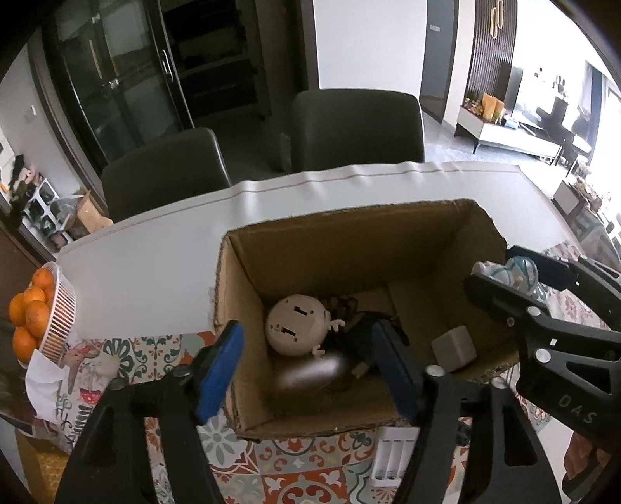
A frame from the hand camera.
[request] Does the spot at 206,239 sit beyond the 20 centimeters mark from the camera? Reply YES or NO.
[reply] YES
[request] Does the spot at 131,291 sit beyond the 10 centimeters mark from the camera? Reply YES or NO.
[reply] YES
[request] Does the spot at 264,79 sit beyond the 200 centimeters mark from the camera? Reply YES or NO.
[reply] NO
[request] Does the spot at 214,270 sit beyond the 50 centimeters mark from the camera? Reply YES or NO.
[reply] NO
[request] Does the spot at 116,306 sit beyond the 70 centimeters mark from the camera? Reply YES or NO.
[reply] NO
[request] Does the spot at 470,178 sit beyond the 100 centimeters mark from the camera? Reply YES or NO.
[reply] NO
